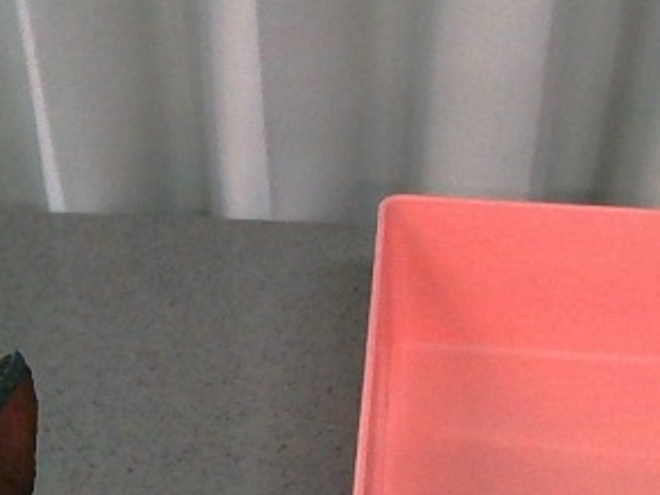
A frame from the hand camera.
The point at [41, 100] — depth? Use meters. 0.649 m
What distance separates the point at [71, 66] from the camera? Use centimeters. 64.1 cm
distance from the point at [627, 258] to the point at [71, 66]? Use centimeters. 40.2 cm
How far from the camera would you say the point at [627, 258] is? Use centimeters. 52.8 cm
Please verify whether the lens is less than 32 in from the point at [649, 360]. Yes
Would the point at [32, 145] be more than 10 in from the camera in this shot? Yes
